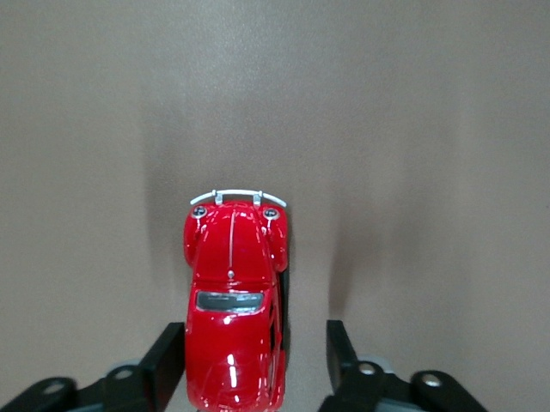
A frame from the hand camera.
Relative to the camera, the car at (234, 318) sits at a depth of 0.13 m.
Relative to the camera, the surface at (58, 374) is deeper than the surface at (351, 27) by 0.02 m.
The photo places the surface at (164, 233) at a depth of 0.16 m.
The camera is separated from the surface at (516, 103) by 0.15 m.
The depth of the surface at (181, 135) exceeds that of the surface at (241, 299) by 0.03 m.
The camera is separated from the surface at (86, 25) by 0.15 m.
